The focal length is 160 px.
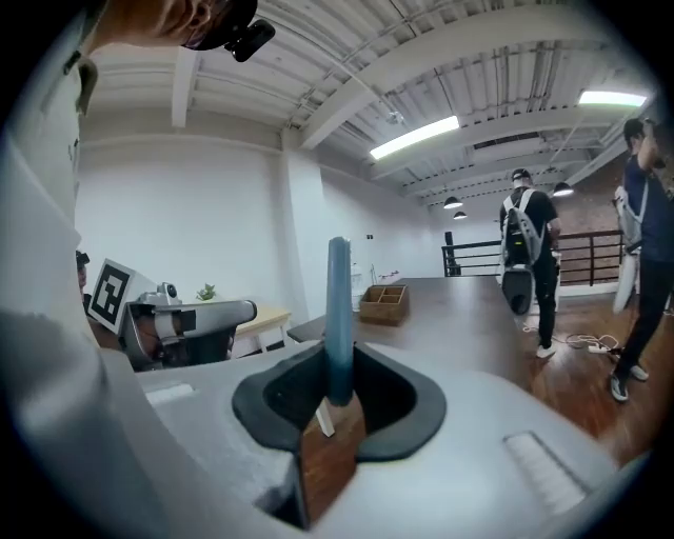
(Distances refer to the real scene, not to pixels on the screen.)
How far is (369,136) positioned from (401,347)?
10.109ft

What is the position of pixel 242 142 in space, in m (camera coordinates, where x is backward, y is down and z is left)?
(-1.548, -1.555, 1.221)

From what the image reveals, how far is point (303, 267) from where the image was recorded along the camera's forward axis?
192.1 centimetres

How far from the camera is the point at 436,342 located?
1.344 ft

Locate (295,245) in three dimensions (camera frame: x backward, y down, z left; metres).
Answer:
(-1.904, -0.239, 0.535)

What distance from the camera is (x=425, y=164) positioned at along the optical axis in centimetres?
326.9

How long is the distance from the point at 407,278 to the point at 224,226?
6.582 ft

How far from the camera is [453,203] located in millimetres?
3358

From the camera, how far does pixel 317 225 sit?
2.084m

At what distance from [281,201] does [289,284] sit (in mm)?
1124

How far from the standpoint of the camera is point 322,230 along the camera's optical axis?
2.143 metres

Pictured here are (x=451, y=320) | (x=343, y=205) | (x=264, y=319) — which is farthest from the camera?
(x=343, y=205)

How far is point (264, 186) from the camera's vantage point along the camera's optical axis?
6.064 feet

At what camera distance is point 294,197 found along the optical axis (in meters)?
1.855

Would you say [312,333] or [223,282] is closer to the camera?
[312,333]

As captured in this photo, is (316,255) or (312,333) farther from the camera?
(316,255)

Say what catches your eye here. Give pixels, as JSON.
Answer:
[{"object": "blue utility knife", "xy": [338, 315]}]

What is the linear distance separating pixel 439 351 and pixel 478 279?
95.3 centimetres
